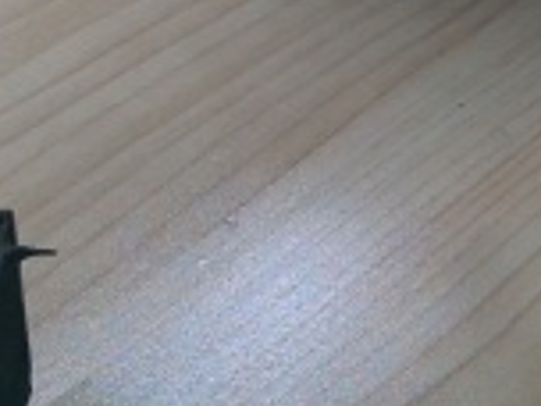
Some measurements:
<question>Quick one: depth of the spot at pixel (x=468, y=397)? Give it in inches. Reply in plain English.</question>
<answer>Looking through the camera, the spot at pixel (x=468, y=397) is about 4.7 inches away.</answer>
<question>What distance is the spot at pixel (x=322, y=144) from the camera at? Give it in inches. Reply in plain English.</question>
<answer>Seen from the camera, the spot at pixel (x=322, y=144) lies at a depth of 5.8 inches.</answer>
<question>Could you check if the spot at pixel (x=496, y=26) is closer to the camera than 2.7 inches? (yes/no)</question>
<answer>No</answer>
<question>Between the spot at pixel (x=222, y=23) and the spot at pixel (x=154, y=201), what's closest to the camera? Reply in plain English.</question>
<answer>Weighing the spot at pixel (x=222, y=23) against the spot at pixel (x=154, y=201) for camera distance, the nearer is the spot at pixel (x=154, y=201).</answer>
